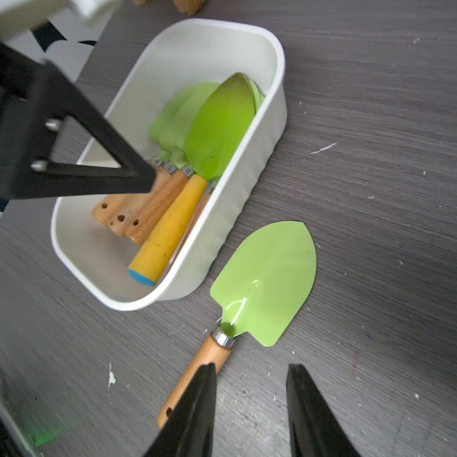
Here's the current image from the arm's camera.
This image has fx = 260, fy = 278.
[request] Answer right or left: which side of the white storage box seen at (202, 50) is the gripper on in the image? Answer in JSON.
[reply] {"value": "right"}
[request] i want the white storage box seen at (202, 50) where the brown handle seen at (143, 222) is. how far left/right, up/down and forward/back in camera terms? (in m) Count right and up and forward as positive. Answer in JSON.
[reply] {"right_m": -0.053, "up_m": -0.164, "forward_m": -0.013}
